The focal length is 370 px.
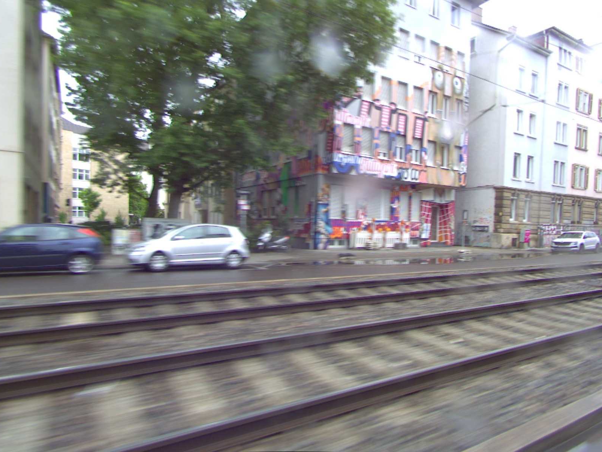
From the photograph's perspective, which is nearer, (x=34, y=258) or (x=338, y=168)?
(x=34, y=258)

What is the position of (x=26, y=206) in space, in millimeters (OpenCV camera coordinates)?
(-13583, -905, 18007)

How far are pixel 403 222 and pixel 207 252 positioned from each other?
16.9 metres

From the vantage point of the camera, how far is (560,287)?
9.25 meters

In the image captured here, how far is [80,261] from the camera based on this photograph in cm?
1076

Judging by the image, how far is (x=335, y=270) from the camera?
1233 cm

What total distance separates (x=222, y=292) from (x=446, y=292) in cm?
486

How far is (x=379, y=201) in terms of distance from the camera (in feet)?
81.9

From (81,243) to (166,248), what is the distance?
2410 millimetres

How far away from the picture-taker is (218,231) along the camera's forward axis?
13.3 m

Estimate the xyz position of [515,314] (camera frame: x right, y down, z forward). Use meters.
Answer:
(3.77, 1.49, 6.58)

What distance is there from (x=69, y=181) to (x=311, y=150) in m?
72.9

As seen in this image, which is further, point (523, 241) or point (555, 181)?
point (555, 181)

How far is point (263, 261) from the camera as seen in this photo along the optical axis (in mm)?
15610

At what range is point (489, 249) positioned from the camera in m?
24.3

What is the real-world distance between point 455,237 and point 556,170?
1081 centimetres

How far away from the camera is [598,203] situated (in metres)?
38.0

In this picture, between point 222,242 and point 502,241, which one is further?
point 502,241

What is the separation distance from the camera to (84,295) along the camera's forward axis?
684cm

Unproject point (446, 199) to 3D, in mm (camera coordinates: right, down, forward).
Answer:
(11049, -1945, 28418)

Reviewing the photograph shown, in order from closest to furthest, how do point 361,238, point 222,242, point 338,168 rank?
point 222,242 → point 338,168 → point 361,238

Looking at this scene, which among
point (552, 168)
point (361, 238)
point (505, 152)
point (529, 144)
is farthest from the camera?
point (552, 168)

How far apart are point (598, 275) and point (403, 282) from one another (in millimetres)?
6672
